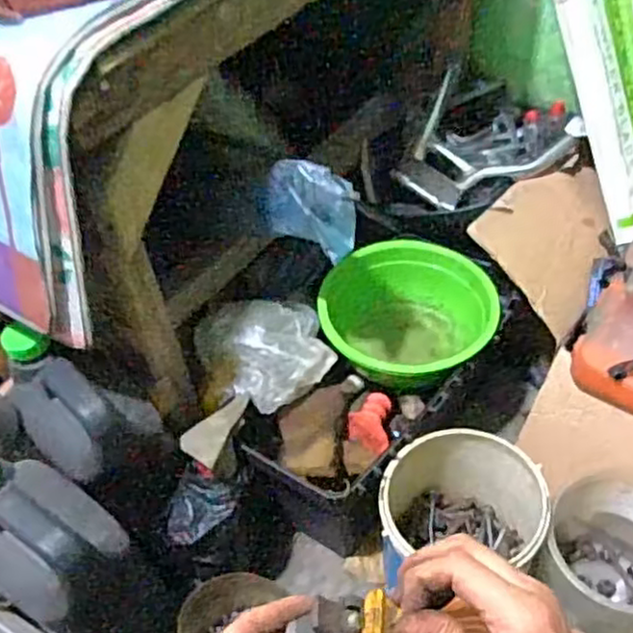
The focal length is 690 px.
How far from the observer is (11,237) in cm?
61.8

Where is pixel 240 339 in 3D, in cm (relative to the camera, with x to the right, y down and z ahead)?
(-8.1, 3.1, 77.9)

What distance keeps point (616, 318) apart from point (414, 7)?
475 mm

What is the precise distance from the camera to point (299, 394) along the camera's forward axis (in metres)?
0.768

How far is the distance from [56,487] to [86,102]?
0.354m

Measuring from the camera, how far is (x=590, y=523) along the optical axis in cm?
81.3

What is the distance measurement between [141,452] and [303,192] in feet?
1.020

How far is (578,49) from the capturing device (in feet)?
2.849

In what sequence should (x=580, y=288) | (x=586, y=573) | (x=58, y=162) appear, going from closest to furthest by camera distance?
(x=58, y=162) < (x=586, y=573) < (x=580, y=288)

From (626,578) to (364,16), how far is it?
0.774 meters

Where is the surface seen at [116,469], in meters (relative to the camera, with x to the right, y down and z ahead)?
(-0.194, 0.155, 0.673)

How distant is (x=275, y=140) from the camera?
36.61 inches

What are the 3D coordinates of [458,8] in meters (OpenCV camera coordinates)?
(0.191, -0.391, 0.963)

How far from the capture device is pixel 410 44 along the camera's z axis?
967 millimetres

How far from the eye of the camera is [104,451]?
2.177 feet

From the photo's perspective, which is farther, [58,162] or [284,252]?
[284,252]

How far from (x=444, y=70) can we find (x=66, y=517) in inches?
29.58

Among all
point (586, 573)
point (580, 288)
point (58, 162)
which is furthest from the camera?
point (580, 288)

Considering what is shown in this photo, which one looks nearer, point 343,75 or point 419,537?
point 419,537

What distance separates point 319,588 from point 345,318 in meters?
0.350

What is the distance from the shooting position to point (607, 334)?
807mm

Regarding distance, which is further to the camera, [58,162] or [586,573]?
[586,573]

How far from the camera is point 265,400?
782 millimetres
